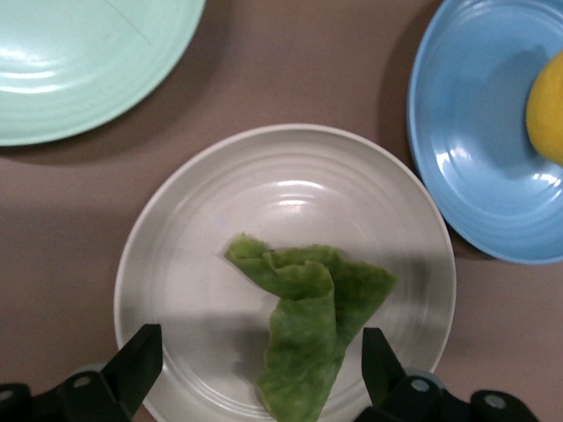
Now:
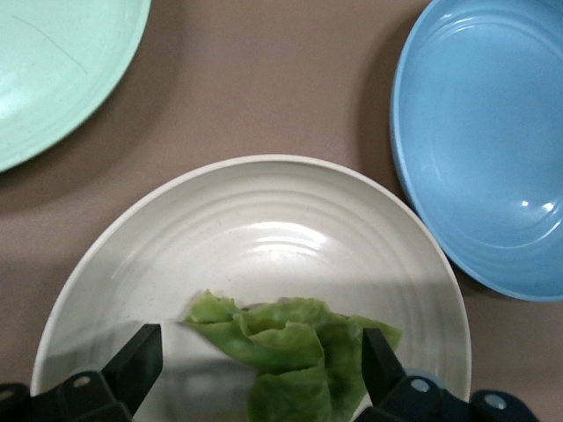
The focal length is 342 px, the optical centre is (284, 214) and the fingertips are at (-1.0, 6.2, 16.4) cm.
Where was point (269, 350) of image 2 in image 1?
[290, 282]
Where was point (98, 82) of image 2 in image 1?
[160, 54]
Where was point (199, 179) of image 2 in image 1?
[241, 142]
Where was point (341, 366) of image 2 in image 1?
[347, 300]
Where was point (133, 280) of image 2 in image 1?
[184, 220]
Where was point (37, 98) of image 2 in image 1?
[111, 66]
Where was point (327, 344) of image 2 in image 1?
[337, 281]
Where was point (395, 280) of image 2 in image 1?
[398, 237]
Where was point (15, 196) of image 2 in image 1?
[93, 147]
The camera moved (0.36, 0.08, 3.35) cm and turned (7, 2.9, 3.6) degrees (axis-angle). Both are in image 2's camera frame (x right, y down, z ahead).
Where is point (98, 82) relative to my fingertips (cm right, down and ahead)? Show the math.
Match in image 1: (160, 54)
Lens distortion: small
Corrected for the turn = (160, 54) rotated by (-7, -2.9, -3.6) degrees = (138, 108)
Parallax in x = 138 − 98 = 40 px
Pixels from centre = 138 − 284 = -146 px
Depth = (focal length × move right − pixels from centre × move ahead) / parallax = (342 × 0.36 − (-146) × 3.35) / 40 = (123.12 − (-489.1)) / 40 = 612.22 / 40 = 15.3 cm
Right of the camera = (x − centre x) × depth / focal length = (98 − 284) × 15.3 / 342 = -8.3 cm
Down from the camera = (y − centre y) × depth / focal length = (82 − 214) × 15.3 / 342 = -5.9 cm
Offset = (right, down, depth) − fingertips = (-8.3, -5.9, 15.3) − (-1.0, 6.2, 16.4) = (-7.3, -12.1, -1.1) cm
If I closed now, would that point be between the fingertips? no
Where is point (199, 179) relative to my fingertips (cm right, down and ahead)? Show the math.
Match in image 1: (241, 142)
Lens distortion: small
Corrected for the turn = (241, 142) rotated by (-7, -2.9, -3.6) degrees = (221, 188)
Parallax in x = 221 − 199 = 22 px
Pixels from centre = 221 − 284 = -63 px
Depth = (focal length × move right − pixels from centre × move ahead) / parallax = (342 × 0.36 − (-63) × 3.35) / 22 = (123.12 − (-211.05)) / 22 = 334.17 / 22 = 15.2 cm
Right of the camera = (x − centre x) × depth / focal length = (199 − 284) × 15.2 / 342 = -3.8 cm
Down from the camera = (y − centre y) × depth / focal length = (179 − 214) × 15.2 / 342 = -1.6 cm
Offset = (right, down, depth) − fingertips = (-3.8, -1.6, 15.2) − (-1.0, 6.2, 16.4) = (-2.8, -7.8, -1.2) cm
If I closed now, would that point be between the fingertips? no
